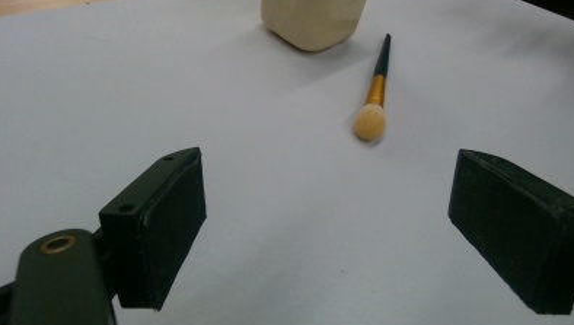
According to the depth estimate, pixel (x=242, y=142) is 22 centimeters from the camera.
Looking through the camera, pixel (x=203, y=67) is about 27 centimeters away.
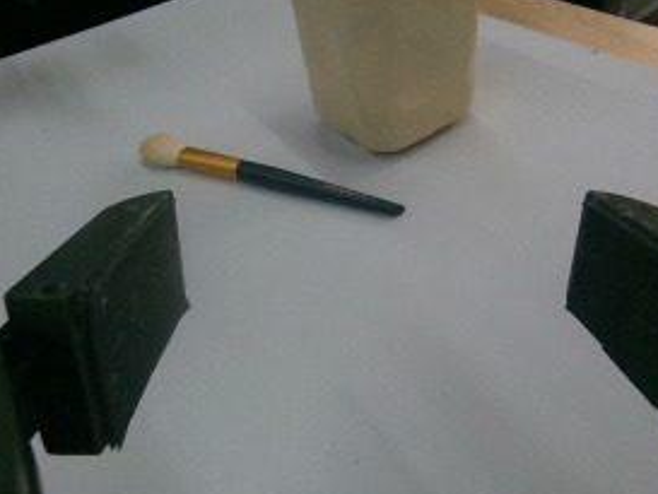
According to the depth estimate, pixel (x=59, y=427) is 7 centimeters from the camera.
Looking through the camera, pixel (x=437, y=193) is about 28 centimeters away.
